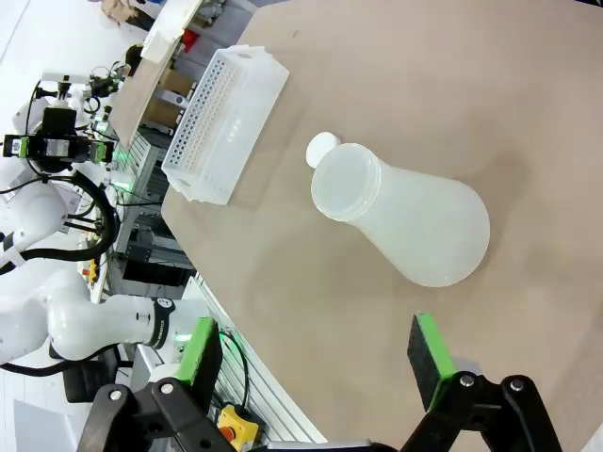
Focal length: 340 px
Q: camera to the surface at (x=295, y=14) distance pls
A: The camera is 681mm from the surface at (x=295, y=14).
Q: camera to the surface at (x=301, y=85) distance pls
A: The camera is 589mm from the surface at (x=301, y=85).
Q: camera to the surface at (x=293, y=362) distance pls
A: The camera is 458mm from the surface at (x=293, y=362).
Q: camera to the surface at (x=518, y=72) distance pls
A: The camera is 285mm from the surface at (x=518, y=72).
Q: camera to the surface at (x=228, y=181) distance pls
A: The camera is 690mm from the surface at (x=228, y=181).
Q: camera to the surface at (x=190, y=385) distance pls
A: The camera is 97mm from the surface at (x=190, y=385).
